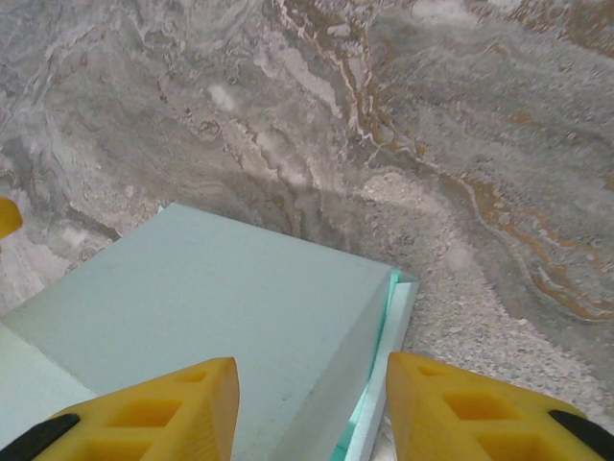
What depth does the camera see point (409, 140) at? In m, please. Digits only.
0.206
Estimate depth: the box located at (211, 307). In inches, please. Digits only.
6.3
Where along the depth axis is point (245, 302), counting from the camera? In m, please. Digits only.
0.160
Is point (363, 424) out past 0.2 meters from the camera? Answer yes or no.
No
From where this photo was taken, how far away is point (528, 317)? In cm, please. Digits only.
16.9
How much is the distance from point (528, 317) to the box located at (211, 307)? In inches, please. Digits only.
5.6
